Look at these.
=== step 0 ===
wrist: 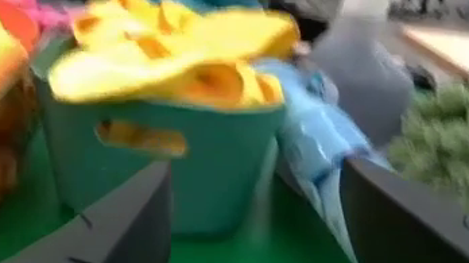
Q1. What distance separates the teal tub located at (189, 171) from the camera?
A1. approx. 30.4 cm

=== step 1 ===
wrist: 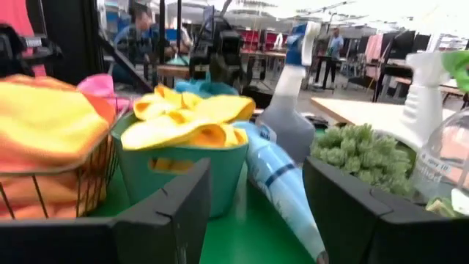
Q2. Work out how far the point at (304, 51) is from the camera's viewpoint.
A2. approx. 34.4 cm

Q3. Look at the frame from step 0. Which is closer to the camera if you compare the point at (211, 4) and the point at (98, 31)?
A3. the point at (98, 31)

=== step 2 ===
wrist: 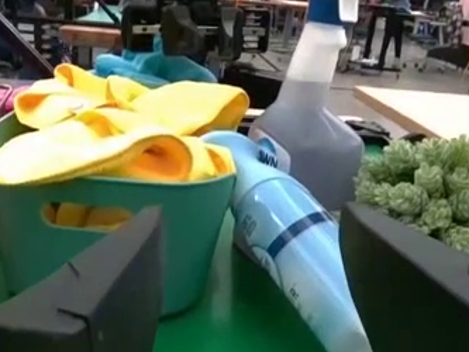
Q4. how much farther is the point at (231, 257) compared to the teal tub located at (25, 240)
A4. approx. 13.4 cm

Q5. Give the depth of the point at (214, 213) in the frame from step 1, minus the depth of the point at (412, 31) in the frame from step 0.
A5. -80.0 cm

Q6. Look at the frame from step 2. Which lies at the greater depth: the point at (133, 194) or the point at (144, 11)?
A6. the point at (144, 11)

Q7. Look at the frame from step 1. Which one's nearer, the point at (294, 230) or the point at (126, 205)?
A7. the point at (294, 230)

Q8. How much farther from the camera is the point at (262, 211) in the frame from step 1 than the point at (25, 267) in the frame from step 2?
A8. 5.4 cm

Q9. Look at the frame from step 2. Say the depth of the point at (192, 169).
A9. approx. 31.2 cm

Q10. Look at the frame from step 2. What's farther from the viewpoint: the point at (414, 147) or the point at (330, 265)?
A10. the point at (414, 147)

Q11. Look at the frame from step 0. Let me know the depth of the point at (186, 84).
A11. approx. 29.3 cm

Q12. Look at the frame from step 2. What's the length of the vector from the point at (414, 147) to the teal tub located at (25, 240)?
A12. approx. 29.2 cm

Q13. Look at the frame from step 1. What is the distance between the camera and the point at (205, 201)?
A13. approx. 9.0 cm

